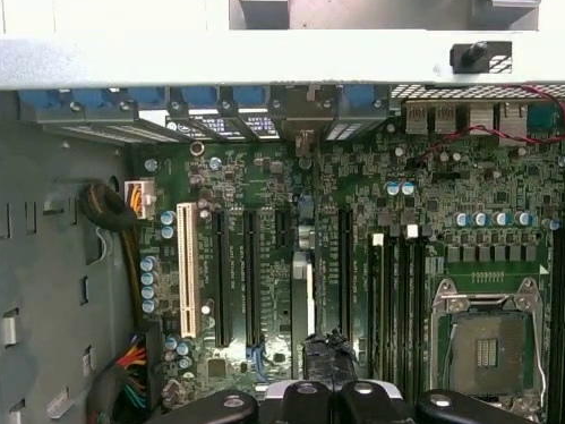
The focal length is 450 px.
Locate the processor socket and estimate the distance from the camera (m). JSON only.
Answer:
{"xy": [487, 348], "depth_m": 0.292}

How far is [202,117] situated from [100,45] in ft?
0.181

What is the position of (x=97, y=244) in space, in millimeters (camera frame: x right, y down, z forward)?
(-104, 18, 256)

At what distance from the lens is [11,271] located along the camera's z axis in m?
0.182

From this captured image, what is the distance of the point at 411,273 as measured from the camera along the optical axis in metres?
0.290

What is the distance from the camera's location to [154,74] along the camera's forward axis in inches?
5.56

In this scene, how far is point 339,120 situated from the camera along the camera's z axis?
0.608ft

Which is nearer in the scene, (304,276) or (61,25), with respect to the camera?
(304,276)

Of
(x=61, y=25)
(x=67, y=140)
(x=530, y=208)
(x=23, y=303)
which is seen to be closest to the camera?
(x=23, y=303)

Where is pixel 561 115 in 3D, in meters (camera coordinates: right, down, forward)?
(0.179, -0.062, 0.276)

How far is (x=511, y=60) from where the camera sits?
0.450 feet

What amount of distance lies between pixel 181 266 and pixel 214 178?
60 mm

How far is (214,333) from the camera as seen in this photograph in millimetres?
298

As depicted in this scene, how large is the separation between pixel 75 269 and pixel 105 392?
68 mm

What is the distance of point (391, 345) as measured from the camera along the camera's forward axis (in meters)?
0.294

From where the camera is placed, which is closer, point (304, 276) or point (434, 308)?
point (304, 276)

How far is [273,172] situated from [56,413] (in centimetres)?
17.5

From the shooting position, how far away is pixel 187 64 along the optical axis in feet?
0.461

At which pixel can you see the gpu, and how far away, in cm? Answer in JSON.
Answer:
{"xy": [304, 280], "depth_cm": 23.2}
